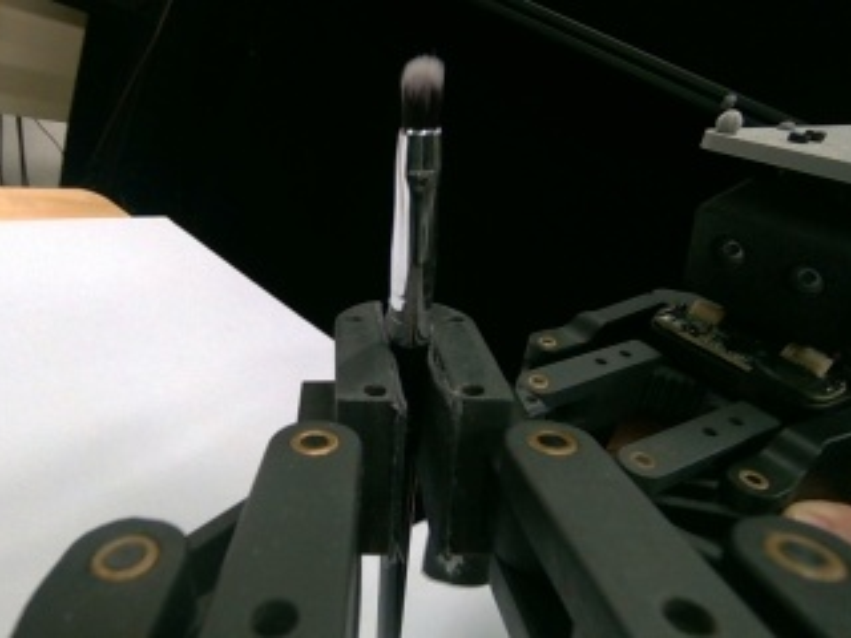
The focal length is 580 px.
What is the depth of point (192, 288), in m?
0.48
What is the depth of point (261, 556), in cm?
5.4
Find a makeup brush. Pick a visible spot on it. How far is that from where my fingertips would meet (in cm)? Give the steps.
Where the fingertips would meet: pixel (390, 357), depth ≈ 11.4 cm
Makeup brush: pixel (424, 73), depth ≈ 8.1 cm
Ahead = object depth - fingertip depth = 8.1 - 11.4 = -3.3 cm
Right of the fingertips ≈ 0.2 cm
Down from the fingertips ≈ -4.2 cm
Total distance = sqrt(ahead^2 + right^2 + down^2) = sqrt((-3.3)^2 + 0.2^2 + (-4.2)^2) = 5.3 cm
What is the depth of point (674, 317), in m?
0.18
